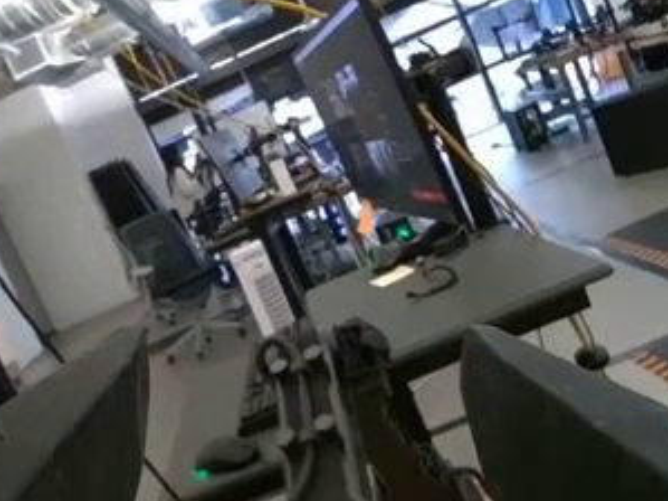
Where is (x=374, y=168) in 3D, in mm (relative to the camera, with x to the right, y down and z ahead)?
(70, -153, 1370)

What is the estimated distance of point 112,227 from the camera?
5723mm

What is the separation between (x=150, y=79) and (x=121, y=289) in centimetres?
181.6

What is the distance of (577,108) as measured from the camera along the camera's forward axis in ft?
21.268

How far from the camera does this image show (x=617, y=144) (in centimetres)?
577.1

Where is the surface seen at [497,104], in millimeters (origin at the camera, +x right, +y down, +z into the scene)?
(1378, -1264, 6419)

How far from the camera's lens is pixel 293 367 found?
1.585 feet

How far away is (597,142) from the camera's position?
686.0 centimetres

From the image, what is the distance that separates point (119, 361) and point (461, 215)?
1047 mm

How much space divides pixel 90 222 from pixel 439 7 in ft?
11.587

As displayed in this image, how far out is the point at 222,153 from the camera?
4.608 m

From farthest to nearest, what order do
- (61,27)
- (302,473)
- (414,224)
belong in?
(61,27), (414,224), (302,473)

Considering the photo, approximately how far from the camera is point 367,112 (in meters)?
1.264

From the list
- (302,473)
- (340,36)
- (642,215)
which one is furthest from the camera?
(642,215)

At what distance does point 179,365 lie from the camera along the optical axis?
17.321ft

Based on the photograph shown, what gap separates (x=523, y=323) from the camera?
3.707ft

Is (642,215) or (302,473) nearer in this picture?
(302,473)

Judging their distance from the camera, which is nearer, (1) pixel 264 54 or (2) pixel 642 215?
(2) pixel 642 215

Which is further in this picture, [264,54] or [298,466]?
[264,54]

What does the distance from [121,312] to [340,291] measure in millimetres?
4918

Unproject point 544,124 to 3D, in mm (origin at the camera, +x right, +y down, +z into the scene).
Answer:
(1800, -1105, 6543)

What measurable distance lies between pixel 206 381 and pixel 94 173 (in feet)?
14.787

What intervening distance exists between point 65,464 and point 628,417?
5.7 cm
